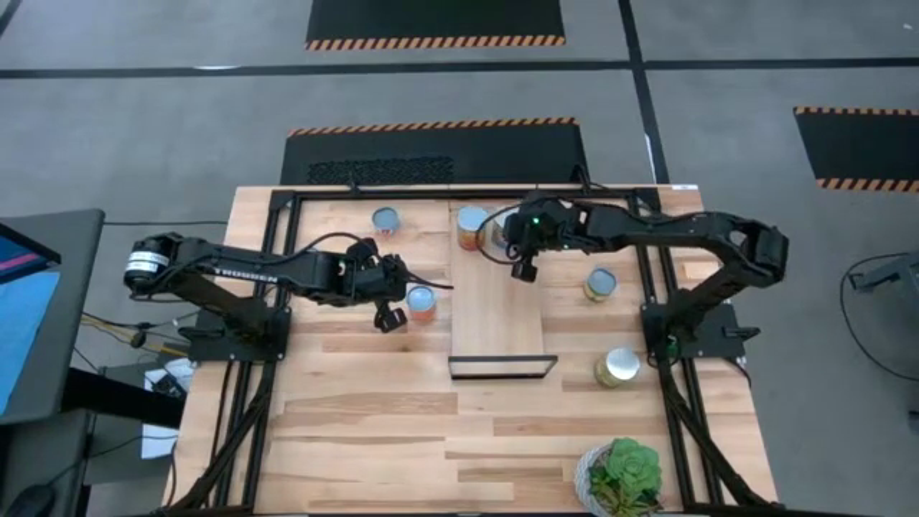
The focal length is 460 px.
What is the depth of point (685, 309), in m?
0.879
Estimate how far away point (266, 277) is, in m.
0.702
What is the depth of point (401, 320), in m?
0.866
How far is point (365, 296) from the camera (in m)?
0.764
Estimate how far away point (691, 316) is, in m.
0.883
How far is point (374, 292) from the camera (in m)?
0.755
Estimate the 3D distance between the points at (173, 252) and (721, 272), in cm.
89.6
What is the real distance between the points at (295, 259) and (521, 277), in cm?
42.8
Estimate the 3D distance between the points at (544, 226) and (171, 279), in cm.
59.7
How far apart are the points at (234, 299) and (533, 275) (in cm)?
57.7
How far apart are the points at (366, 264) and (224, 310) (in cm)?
26.8
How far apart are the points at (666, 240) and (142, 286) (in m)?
0.795
